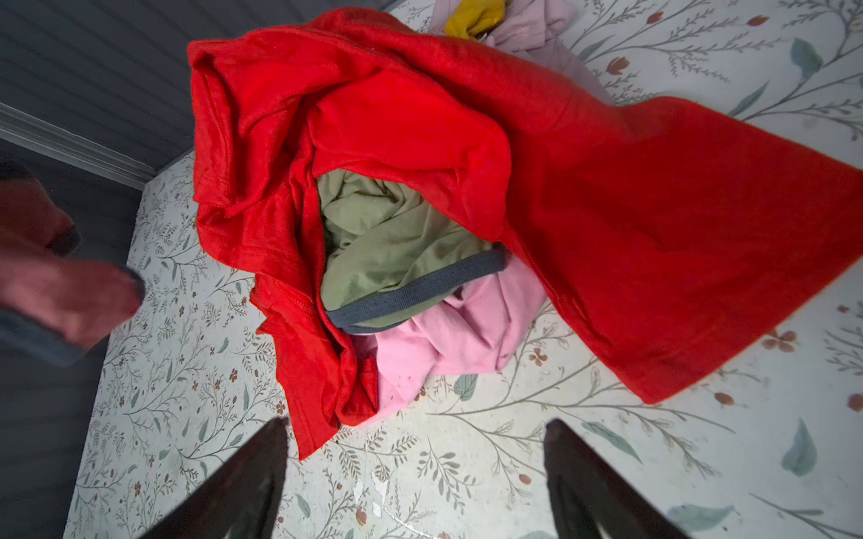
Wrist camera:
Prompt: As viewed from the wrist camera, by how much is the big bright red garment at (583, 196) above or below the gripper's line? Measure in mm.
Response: That's 29 mm up, gripper frame.

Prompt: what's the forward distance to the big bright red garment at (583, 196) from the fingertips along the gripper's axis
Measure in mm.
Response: Roughly 155 mm.

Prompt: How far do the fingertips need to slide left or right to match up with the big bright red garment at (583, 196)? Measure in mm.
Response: About 125 mm right.

